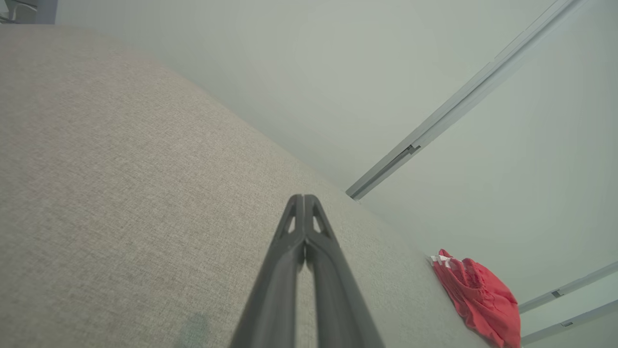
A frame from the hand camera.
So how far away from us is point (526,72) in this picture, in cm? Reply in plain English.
Point (526,72) lies at roughly 57.9 cm from the camera.

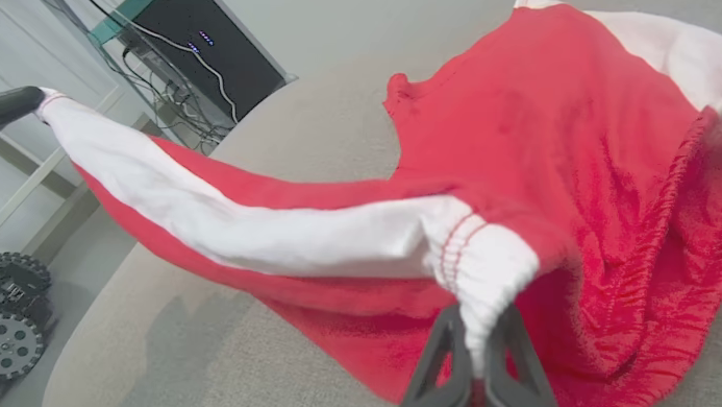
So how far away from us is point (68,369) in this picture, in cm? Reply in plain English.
Point (68,369) lies at roughly 53.8 cm from the camera.

